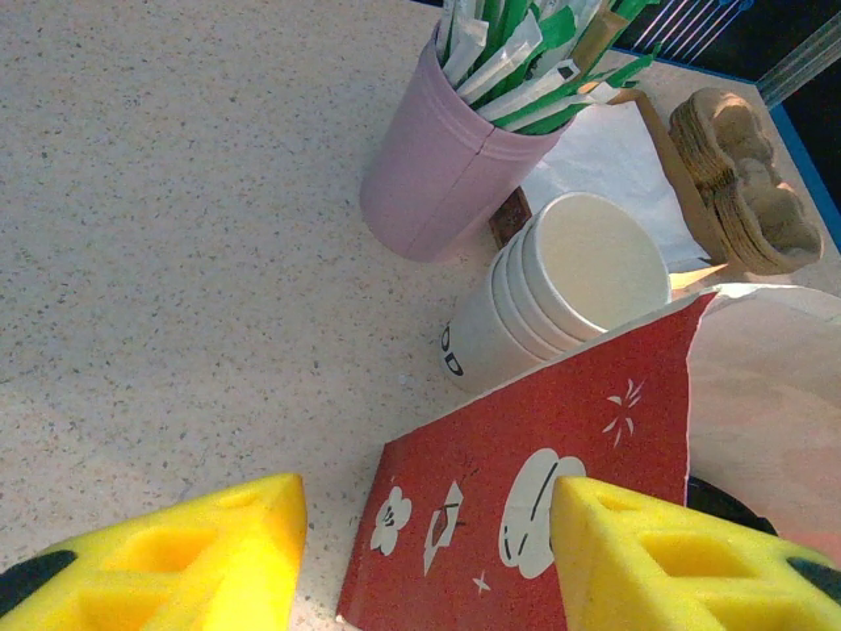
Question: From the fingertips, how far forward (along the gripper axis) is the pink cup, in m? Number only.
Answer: 0.265

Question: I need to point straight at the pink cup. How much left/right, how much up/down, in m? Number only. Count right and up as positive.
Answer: 0.009, 0.007

